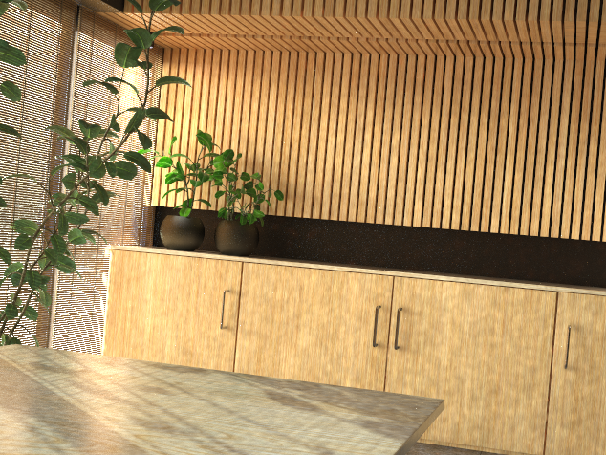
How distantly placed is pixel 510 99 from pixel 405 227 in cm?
138

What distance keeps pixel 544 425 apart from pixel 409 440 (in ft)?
13.1

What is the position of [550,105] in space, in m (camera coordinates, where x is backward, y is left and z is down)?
(-6.89, -2.04, -1.01)

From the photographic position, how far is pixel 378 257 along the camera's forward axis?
7286mm

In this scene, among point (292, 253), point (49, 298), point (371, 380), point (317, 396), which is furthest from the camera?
point (292, 253)

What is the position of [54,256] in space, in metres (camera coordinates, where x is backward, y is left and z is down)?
(-5.35, 1.53, 0.18)

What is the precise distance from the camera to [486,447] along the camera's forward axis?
6.19 meters

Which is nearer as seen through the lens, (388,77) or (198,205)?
(388,77)

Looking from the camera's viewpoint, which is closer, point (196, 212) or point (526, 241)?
point (526, 241)

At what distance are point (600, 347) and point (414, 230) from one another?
1.92 m

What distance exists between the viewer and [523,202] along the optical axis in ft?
22.1

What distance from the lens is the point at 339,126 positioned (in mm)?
7227

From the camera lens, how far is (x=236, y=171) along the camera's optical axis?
753 cm

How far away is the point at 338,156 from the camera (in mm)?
7222

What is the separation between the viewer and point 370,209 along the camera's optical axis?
23.3 feet

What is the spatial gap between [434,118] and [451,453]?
2.71m

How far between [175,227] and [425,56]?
8.29 feet

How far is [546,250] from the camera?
270 inches

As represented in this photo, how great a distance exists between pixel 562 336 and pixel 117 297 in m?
3.60

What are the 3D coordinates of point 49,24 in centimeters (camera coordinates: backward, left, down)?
(-617, 179, -144)

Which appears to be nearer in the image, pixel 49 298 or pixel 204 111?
pixel 49 298

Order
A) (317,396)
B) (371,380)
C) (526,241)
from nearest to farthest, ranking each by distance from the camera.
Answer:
1. (317,396)
2. (371,380)
3. (526,241)

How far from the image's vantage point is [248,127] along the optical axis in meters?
7.50
